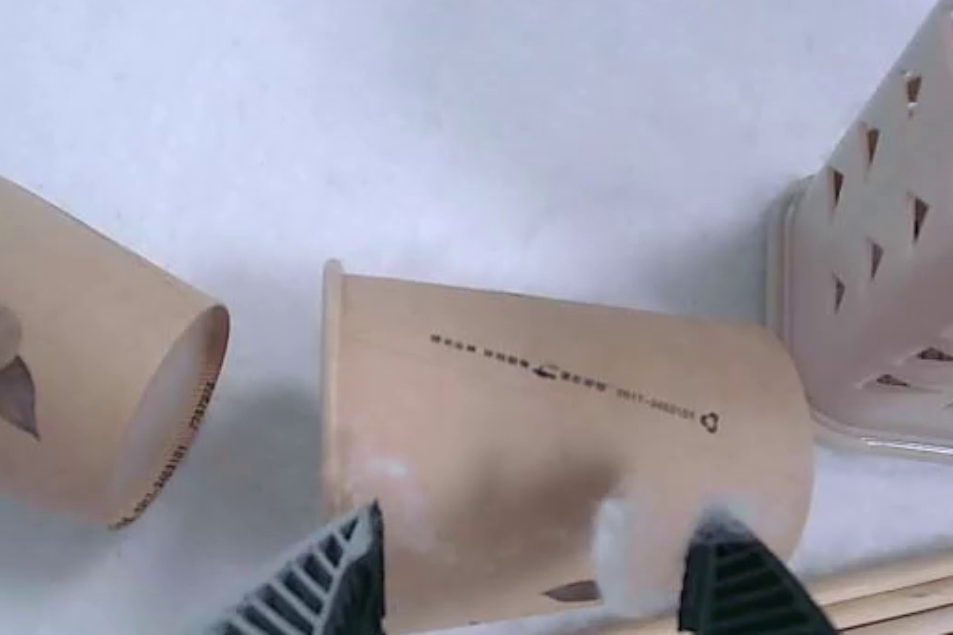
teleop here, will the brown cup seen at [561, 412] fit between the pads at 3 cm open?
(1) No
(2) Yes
1
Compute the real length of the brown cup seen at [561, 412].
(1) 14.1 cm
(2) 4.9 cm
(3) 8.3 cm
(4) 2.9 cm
3
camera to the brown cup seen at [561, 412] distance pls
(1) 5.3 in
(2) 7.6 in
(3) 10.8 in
1
